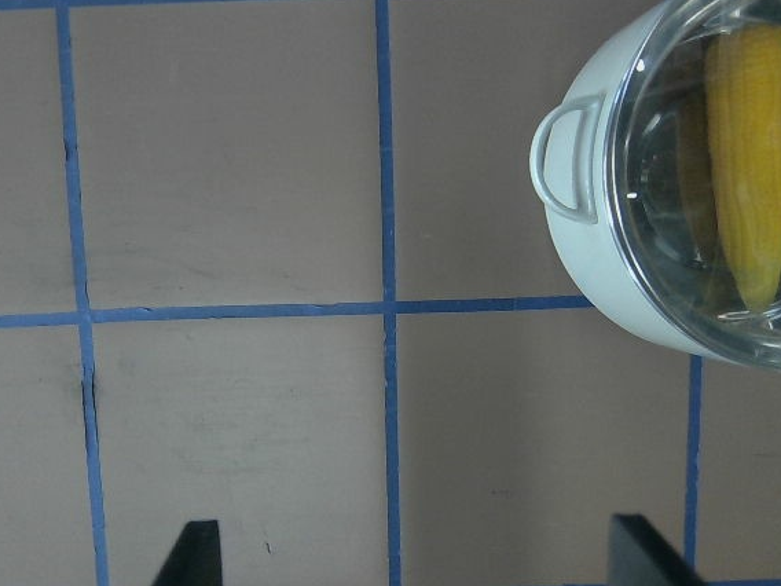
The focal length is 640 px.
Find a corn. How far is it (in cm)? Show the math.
Pixel: (751, 61)
Edges: (750, 26), (750, 308)
Size in pixels = 308 - 26 = 282 px
Physical size ≈ 17.8 cm
Depth = focal length · physical size / size in pixels = 640 · 17.8 / 282 = 40.4 cm
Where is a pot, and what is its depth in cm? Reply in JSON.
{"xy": [611, 150], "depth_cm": 36.2}
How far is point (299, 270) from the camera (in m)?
0.495
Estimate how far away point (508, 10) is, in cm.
47.3
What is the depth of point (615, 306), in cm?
41.7
